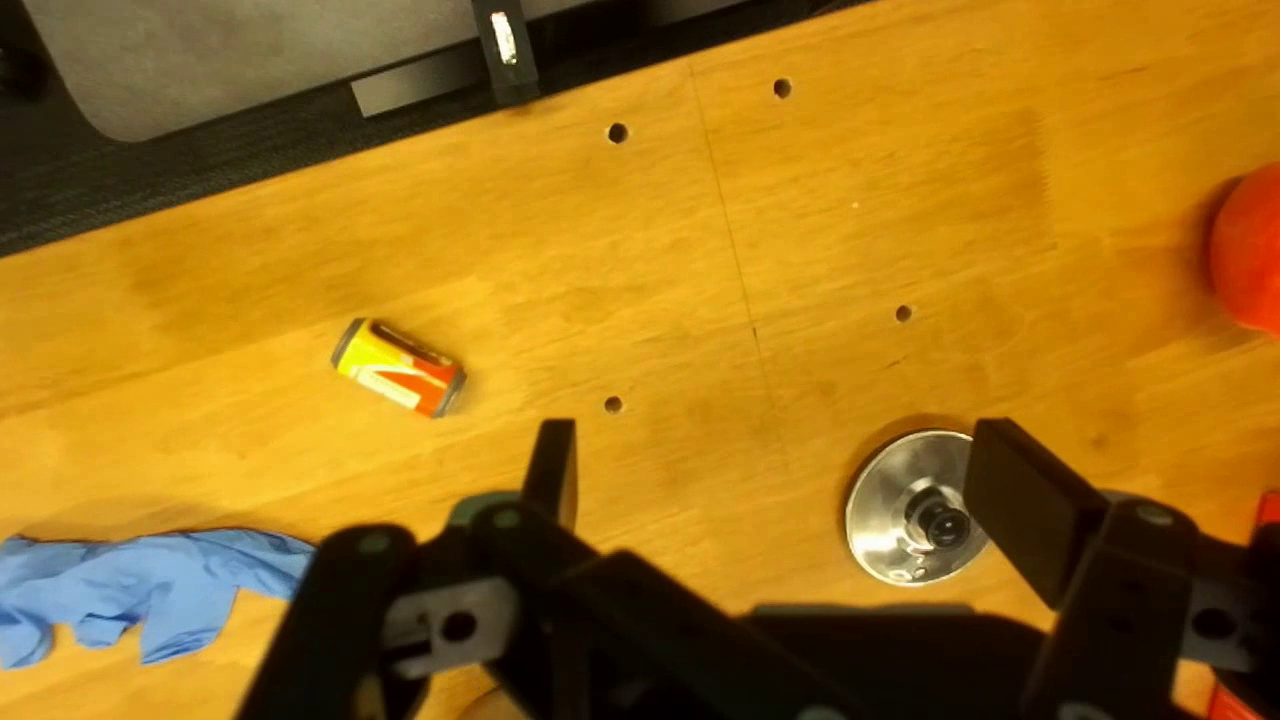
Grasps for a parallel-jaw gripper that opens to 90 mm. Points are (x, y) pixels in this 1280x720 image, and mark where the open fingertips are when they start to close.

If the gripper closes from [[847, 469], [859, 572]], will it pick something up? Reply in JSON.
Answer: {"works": false, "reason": "misses"}

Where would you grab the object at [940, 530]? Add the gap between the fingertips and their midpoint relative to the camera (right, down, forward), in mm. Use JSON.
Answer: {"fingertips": [[898, 549], [966, 478]], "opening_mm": 55, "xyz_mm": [165, 85, 415]}

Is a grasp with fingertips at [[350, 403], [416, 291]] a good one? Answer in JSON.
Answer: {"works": true}

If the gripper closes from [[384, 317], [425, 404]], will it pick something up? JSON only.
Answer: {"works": false, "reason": "too_narrow"}

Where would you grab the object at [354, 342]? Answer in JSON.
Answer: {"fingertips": [[382, 402], [429, 320]]}

